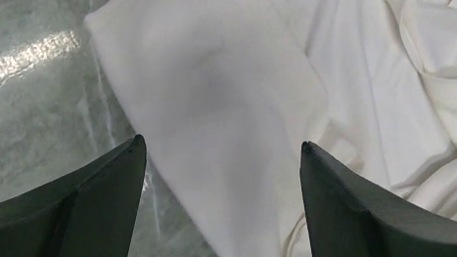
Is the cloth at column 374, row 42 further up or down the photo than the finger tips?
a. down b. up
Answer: b
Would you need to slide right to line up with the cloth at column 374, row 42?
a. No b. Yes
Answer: b
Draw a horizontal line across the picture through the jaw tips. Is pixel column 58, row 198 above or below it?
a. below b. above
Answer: a
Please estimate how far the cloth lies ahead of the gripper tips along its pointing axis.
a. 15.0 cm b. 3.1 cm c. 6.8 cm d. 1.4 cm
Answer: a
